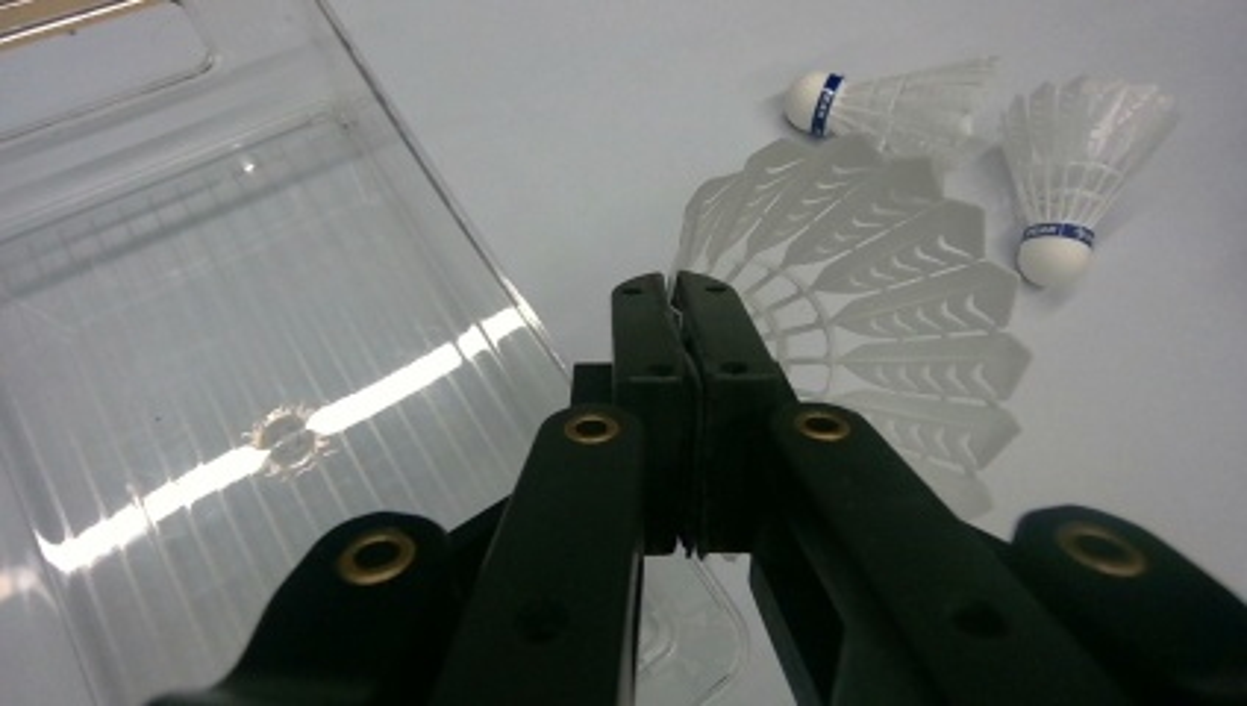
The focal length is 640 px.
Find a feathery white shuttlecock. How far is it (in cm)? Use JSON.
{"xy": [1089, 127], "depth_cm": 25.9}
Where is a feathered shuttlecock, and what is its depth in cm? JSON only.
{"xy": [827, 230], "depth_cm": 15.4}
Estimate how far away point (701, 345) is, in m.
0.095
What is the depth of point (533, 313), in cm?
24.8
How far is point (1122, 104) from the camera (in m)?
0.255
